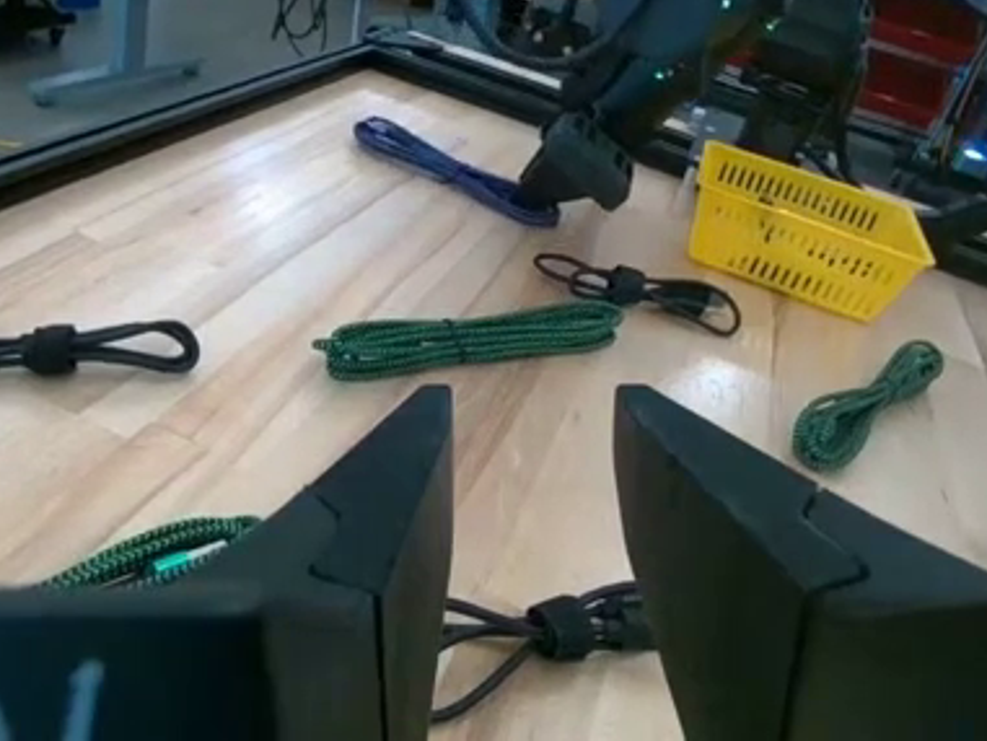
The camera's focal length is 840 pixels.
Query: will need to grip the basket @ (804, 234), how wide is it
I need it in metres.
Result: Probably around 0.141 m.
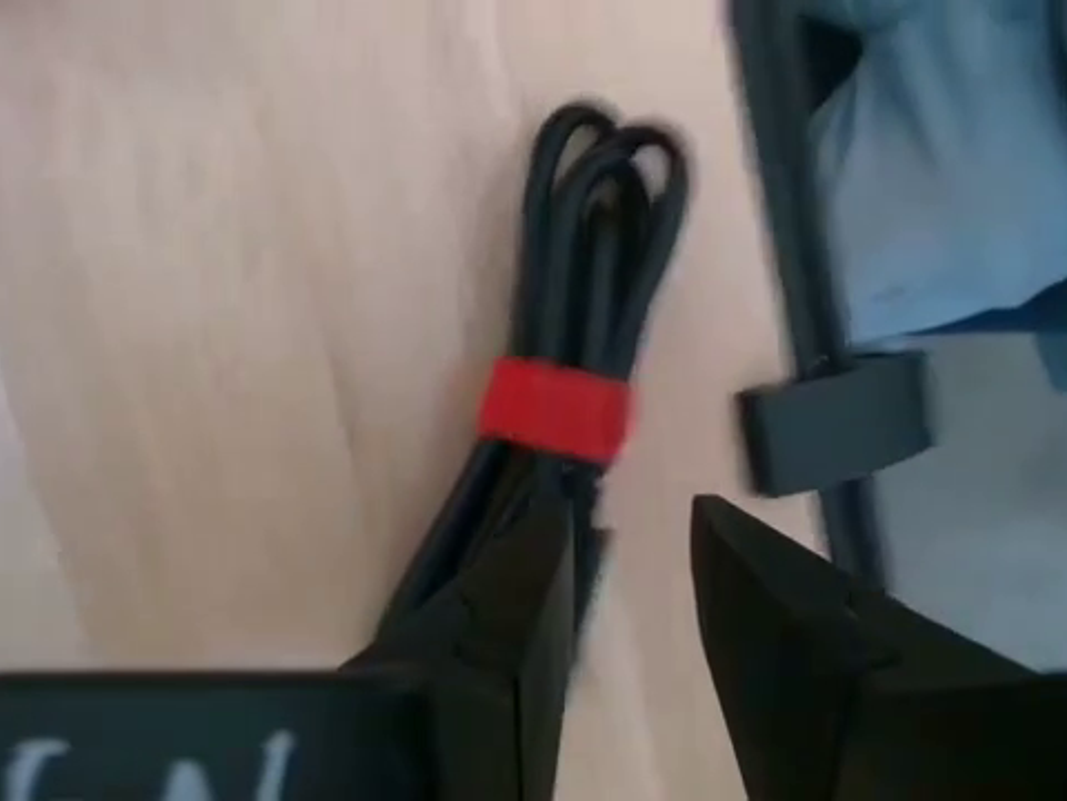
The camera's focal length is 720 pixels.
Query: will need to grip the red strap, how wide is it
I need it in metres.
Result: Probably around 0.015 m.
